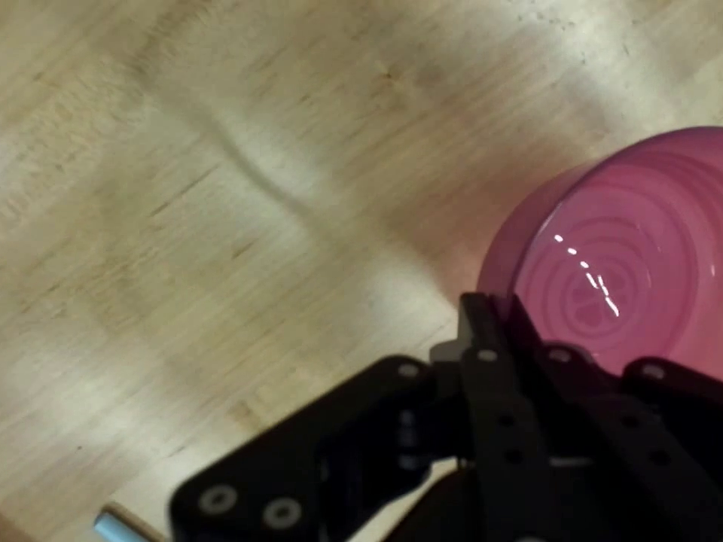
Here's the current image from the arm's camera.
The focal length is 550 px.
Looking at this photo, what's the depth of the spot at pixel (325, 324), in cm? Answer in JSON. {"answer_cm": 23.1}
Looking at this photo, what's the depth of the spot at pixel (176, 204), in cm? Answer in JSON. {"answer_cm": 21.4}
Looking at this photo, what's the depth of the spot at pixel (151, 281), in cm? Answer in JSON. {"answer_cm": 22.3}
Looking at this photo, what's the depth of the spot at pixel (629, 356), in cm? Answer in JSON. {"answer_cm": 20.9}
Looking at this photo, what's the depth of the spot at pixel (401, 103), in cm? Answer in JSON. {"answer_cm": 20.6}
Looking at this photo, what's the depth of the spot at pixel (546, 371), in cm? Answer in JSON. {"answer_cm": 11.8}
